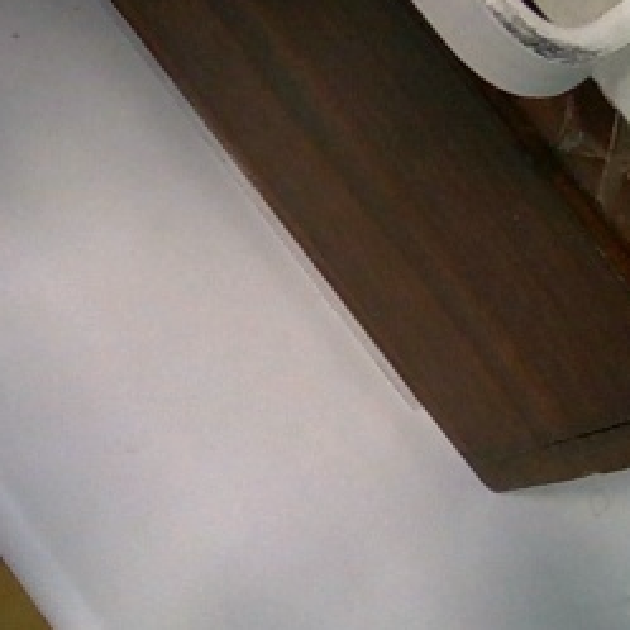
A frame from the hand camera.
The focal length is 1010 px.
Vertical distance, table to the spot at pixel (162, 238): 0.0 inches
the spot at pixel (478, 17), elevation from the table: 6.5 inches
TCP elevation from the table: 7.7 inches
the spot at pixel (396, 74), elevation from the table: 3.9 inches
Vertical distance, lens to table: 11.5 inches
